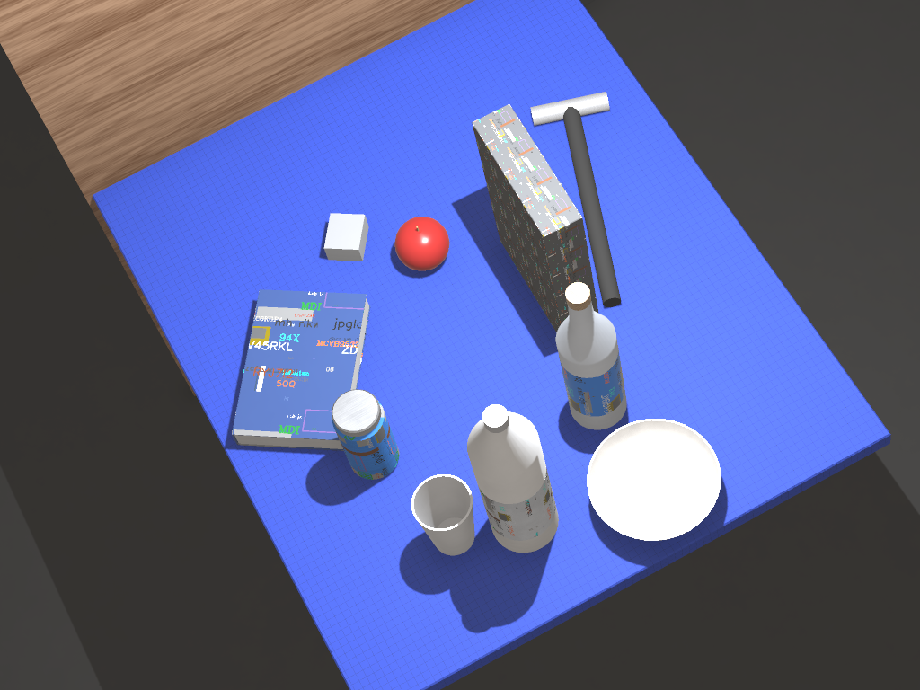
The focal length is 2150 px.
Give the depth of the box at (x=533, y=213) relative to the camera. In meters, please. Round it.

2.7 metres

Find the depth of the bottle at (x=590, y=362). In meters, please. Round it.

2.7 metres

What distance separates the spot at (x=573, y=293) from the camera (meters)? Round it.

2.6 metres

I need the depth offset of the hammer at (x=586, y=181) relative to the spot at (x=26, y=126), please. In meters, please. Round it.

-1.0 metres

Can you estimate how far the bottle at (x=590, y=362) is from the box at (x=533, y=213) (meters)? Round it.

0.2 metres

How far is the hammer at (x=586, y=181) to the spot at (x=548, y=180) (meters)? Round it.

0.3 metres

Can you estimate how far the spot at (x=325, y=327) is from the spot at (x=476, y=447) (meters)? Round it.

0.4 metres

